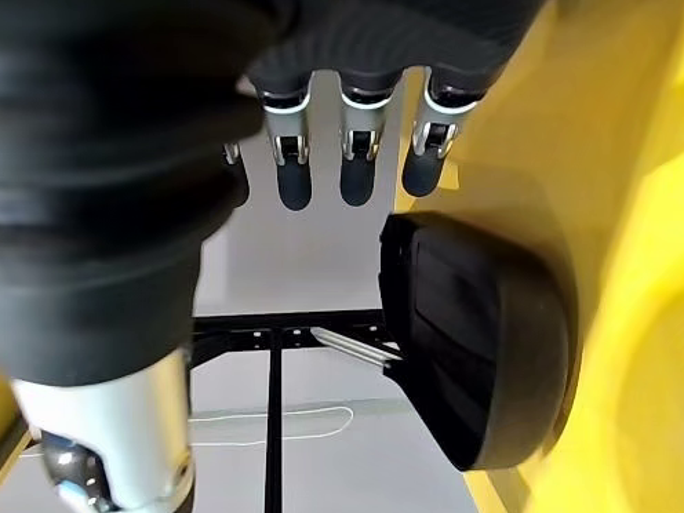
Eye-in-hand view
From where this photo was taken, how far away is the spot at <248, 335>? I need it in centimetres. The spot at <248, 335> sits about 65.9 cm away.
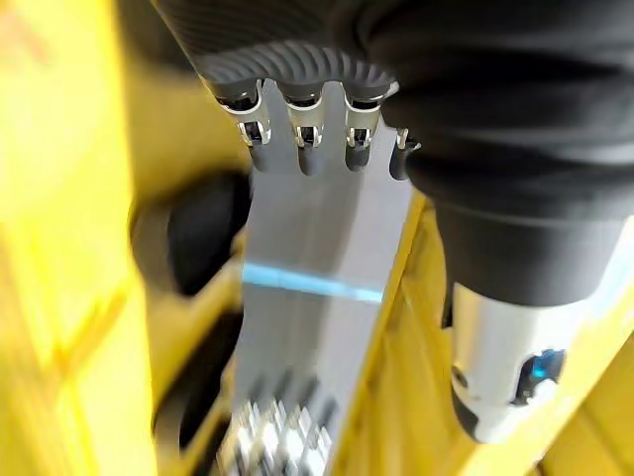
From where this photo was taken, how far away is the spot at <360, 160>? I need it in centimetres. The spot at <360, 160> sits about 19.0 cm away.
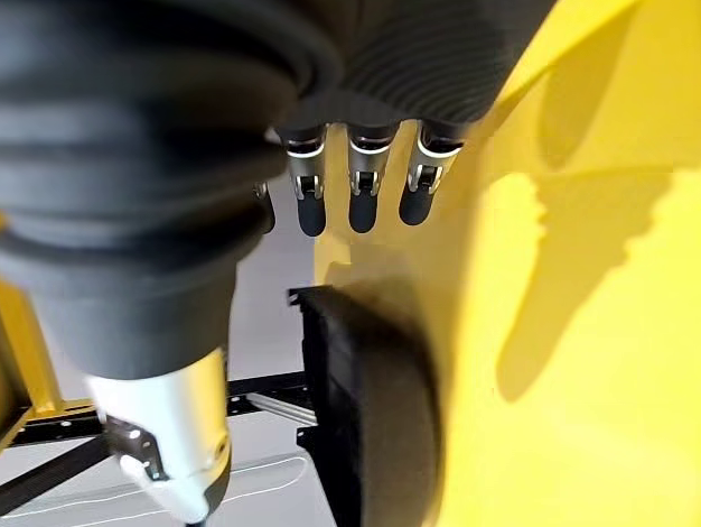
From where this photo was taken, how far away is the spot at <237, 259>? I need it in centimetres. The spot at <237, 259> sits about 6.0 cm away.
